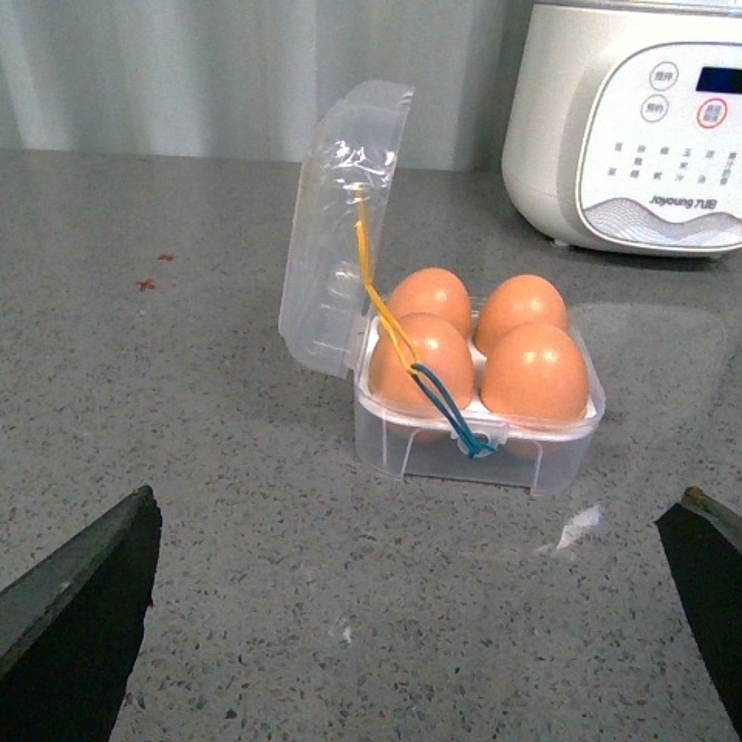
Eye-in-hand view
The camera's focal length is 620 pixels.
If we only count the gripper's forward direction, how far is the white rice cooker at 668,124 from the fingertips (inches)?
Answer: about 13.6 inches
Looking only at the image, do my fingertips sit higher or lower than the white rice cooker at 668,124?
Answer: lower
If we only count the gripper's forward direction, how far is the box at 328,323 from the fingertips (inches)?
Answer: about 5.4 inches
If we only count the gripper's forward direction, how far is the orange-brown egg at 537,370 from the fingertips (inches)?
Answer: about 4.9 inches
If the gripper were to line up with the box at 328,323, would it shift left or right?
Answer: left
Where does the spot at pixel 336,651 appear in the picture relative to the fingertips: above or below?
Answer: below
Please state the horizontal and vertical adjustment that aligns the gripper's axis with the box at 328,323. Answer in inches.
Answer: left: 0.8 inches, then down: 1.2 inches
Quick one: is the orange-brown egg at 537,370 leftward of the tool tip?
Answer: no
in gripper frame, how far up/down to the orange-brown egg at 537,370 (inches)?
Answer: down: 1.7 inches
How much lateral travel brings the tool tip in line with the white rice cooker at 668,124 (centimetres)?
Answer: right: 19.3 centimetres
